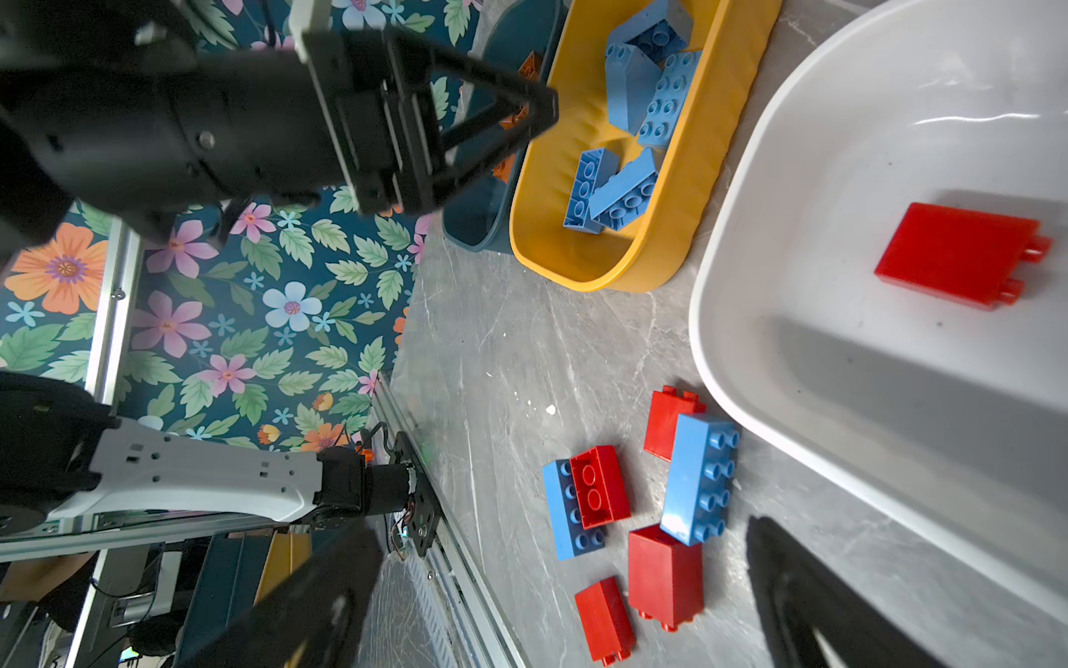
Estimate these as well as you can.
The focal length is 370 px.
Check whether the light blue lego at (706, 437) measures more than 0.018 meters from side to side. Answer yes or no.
Yes.
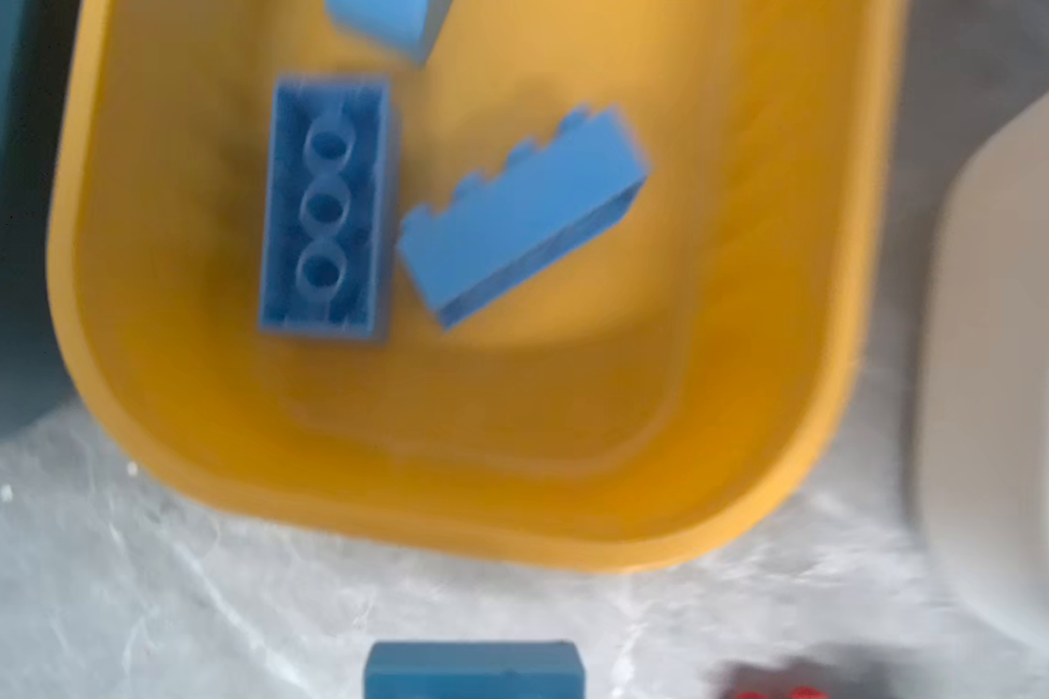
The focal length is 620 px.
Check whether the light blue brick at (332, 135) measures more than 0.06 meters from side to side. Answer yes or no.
No.
